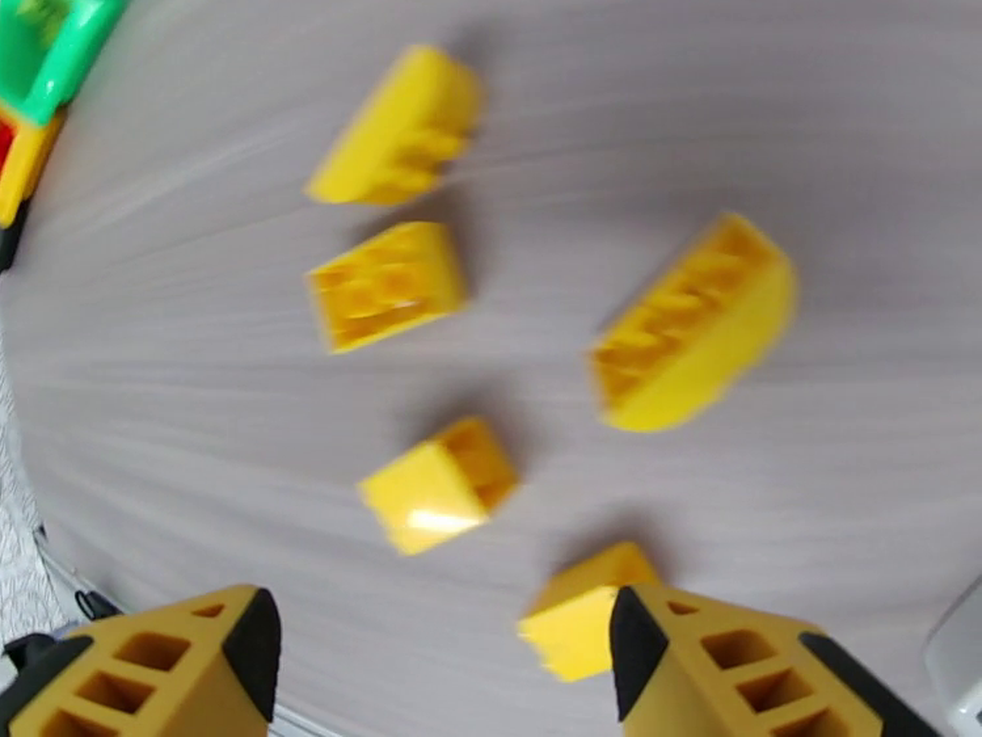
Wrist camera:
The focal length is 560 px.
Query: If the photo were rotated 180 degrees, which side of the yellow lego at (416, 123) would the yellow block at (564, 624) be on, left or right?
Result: Left.
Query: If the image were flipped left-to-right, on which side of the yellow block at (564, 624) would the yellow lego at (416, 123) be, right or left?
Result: Right.
